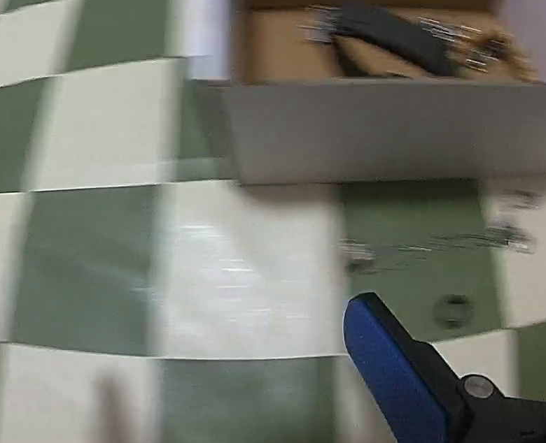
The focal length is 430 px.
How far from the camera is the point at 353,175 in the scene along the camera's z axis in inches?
7.40

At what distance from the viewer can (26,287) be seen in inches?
6.99

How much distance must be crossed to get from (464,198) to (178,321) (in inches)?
5.51

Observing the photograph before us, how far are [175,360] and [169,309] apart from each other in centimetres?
2.2

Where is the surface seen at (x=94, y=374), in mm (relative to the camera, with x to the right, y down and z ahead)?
(-72, 68, 163)

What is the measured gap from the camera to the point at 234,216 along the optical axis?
189mm

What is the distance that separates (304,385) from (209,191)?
95 mm

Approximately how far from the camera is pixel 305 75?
0.706 feet

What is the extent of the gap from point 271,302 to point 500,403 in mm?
113

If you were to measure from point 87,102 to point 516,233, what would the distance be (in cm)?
23.6

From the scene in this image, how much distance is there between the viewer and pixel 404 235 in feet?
0.604

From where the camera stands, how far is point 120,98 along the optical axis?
0.710ft

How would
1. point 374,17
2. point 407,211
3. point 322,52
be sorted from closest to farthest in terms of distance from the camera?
point 374,17, point 407,211, point 322,52

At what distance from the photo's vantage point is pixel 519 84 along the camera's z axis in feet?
0.418

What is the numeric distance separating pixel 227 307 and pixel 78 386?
73 mm

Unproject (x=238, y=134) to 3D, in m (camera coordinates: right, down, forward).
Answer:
(-0.012, -0.032, 0.156)

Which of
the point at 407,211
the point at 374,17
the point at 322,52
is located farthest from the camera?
the point at 322,52

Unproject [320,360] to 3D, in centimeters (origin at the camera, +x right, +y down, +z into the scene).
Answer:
(2.1, 5.6, 16.6)

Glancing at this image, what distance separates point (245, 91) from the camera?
13.2 cm

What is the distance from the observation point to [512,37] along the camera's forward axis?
0.715 ft

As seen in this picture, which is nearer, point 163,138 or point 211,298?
point 211,298

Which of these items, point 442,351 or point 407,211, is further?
point 407,211
